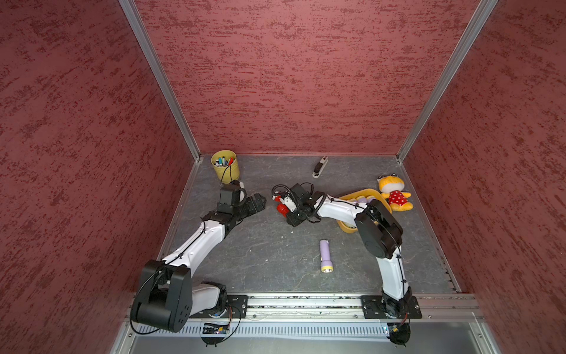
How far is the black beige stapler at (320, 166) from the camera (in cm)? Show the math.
Edge pixels: (314, 177), (325, 155)
Real size ≈ 13.9 cm
Size in pixels = sqrt((325 - 314)^2 + (177 - 155)^2) = 25 px
Focal length ≈ 210 px
Distance = focal length * real size / size in pixels = 210 * 13.9 / 25 = 116.8 cm
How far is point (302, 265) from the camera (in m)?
0.852
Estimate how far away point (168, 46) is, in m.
0.826
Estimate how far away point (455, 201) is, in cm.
86.6
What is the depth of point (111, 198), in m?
0.668
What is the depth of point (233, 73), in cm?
89.4
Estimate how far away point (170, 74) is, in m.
0.909
